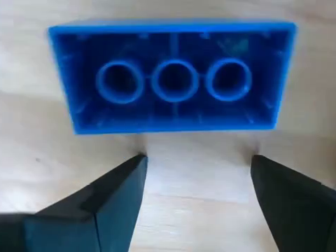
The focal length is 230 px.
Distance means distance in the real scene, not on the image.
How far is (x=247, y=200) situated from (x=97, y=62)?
0.108m

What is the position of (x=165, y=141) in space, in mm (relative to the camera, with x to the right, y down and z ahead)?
(-1, 8, 112)

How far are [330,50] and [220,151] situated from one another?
2.50 inches

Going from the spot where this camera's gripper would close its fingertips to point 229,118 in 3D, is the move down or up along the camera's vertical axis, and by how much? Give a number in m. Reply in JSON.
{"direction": "up", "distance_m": 0.021}

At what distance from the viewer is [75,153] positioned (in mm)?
118

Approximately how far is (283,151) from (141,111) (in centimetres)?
7.5

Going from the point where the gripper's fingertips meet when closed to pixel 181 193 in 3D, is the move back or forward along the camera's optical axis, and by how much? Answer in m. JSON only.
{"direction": "forward", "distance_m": 0.020}

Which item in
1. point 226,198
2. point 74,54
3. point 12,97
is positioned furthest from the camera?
point 226,198

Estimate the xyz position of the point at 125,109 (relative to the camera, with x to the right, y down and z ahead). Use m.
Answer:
(-0.016, -0.006, 0.087)

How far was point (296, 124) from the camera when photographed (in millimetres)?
104

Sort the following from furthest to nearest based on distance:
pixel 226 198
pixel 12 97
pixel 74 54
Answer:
pixel 226 198 > pixel 12 97 > pixel 74 54

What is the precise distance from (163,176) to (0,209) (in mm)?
99

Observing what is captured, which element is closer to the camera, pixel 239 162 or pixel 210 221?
pixel 239 162

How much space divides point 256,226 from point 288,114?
3.17 inches

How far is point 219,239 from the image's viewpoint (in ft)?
0.482

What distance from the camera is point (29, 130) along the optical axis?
0.368 ft

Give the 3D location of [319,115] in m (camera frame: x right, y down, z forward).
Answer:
(0.070, -0.005, 0.101)

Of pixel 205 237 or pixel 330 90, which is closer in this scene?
pixel 330 90

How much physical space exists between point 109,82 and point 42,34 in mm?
36

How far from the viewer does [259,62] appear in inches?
3.18

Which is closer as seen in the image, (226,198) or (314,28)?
(314,28)

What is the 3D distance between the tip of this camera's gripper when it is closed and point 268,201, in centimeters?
3.2

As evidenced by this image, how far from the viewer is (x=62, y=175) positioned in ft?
0.409

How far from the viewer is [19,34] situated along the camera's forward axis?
9.1 cm

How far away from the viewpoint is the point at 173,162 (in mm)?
118

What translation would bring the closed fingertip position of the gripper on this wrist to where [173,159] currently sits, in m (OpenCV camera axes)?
(-0.014, -0.001, 0.009)

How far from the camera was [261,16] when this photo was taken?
3.24 inches
